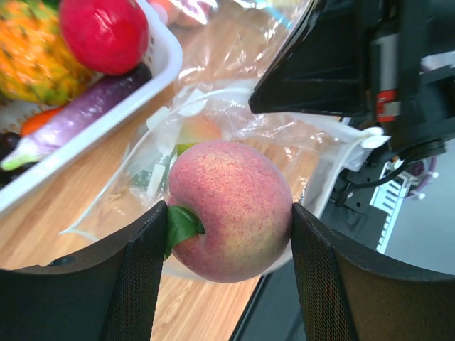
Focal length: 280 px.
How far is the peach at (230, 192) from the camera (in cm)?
13.4
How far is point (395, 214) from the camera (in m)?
0.391
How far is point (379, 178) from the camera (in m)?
0.386
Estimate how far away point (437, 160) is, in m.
0.422
